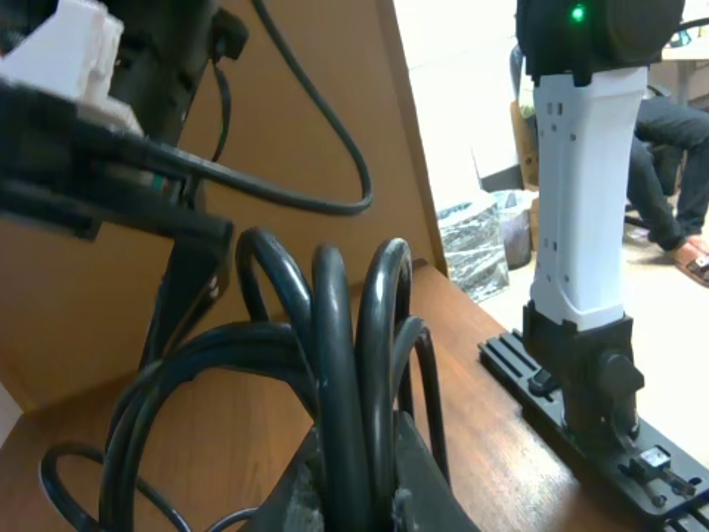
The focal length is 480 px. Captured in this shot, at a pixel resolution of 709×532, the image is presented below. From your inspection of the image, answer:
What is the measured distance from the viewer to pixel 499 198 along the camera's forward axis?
2375mm

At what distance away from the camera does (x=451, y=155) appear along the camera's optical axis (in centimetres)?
246.1

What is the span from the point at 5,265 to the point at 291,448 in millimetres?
585

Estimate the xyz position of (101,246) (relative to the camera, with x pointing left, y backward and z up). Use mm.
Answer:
(430, -830, 34)

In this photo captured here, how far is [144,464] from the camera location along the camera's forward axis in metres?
0.661

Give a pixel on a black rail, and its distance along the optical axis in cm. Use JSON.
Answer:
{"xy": [669, 470], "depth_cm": 39.4}

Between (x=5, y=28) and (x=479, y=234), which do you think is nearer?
(x=5, y=28)

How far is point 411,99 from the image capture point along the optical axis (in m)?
0.856

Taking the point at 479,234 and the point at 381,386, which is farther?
the point at 479,234

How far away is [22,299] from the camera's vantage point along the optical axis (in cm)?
83.5

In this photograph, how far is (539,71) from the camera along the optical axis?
0.340m

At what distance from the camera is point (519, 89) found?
7.531 feet

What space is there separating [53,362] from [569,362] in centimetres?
87.9

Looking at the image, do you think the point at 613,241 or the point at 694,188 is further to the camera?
the point at 694,188

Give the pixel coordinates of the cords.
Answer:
(343, 340)

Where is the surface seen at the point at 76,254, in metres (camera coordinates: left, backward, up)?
(0.470, -0.826, 0.019)

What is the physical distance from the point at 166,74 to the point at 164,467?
0.569 metres

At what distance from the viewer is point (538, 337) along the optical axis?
0.426 meters

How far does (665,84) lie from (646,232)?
794 millimetres
